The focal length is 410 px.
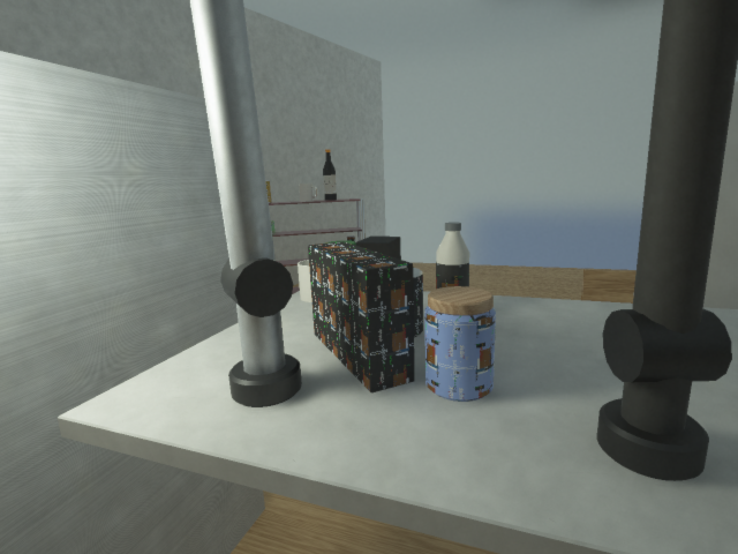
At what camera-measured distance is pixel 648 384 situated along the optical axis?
35.6cm

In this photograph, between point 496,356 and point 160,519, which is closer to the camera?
point 496,356

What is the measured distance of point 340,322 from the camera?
585mm

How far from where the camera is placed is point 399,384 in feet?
1.75

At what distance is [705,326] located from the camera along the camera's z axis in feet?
1.11

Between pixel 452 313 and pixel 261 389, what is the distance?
242 mm

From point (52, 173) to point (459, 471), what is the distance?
78.4cm

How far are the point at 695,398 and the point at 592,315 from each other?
11.69 inches

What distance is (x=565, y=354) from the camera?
0.60 meters

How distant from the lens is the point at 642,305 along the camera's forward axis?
351mm

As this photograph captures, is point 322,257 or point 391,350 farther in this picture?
point 322,257

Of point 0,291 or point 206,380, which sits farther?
point 0,291

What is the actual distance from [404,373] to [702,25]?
433 millimetres

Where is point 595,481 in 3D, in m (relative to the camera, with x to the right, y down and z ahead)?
(0.197, 0.178, 0.355)

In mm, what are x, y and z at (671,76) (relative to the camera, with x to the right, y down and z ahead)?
(229, -152, 310)

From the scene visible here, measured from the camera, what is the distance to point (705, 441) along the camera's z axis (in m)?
0.35

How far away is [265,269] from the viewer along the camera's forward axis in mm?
466
